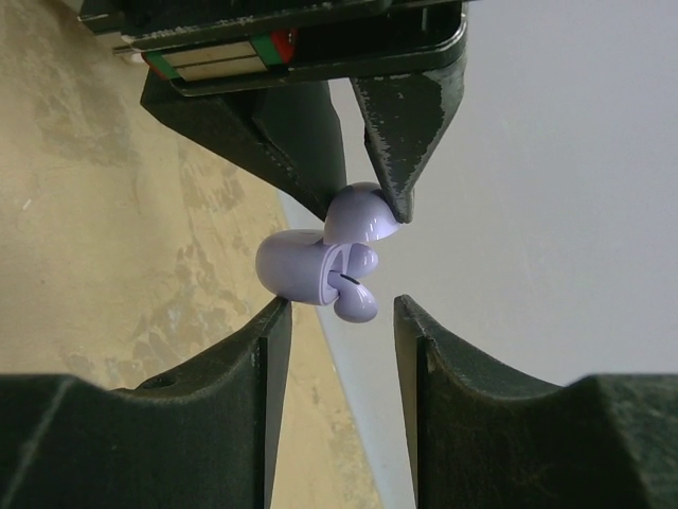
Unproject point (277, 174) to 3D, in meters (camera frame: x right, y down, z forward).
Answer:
(-0.020, -0.025, 0.120)

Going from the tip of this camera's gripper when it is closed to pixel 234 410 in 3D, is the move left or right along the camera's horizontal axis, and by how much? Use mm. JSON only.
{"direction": "left", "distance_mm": 18}

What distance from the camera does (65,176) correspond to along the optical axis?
30.6cm

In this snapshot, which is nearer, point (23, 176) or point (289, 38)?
point (289, 38)

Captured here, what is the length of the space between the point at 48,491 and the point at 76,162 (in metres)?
0.35

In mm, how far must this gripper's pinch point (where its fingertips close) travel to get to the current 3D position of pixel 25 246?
243

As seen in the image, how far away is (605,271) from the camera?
0.48 m

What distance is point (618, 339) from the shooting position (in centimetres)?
48.7

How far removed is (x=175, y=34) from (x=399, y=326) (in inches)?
3.77

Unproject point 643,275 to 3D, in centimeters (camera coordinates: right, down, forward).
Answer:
(33.6, 1.7, 46.4)

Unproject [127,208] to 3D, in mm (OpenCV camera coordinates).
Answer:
(-185, -44, 350)

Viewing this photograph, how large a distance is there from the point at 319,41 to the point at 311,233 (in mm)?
71

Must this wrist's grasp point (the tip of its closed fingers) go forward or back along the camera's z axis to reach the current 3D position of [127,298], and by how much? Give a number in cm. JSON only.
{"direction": "forward", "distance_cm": 17.9}

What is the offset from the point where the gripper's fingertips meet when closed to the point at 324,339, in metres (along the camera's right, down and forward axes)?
(-0.029, 0.097, 0.442)

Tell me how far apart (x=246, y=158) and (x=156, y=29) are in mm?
43

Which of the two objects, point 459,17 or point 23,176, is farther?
point 23,176

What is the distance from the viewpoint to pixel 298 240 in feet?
0.45

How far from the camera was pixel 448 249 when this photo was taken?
0.54m

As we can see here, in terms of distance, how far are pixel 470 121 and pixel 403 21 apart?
46.3 cm

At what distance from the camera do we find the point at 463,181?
0.51 m

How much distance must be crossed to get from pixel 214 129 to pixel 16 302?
0.24 metres

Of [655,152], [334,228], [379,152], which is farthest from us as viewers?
[655,152]

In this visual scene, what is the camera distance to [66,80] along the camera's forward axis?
0.33 meters

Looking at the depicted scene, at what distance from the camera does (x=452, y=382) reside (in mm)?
74

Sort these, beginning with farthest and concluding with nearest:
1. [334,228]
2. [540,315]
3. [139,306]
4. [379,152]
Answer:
[540,315]
[139,306]
[334,228]
[379,152]

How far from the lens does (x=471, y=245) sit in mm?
526

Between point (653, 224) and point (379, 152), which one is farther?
point (653, 224)
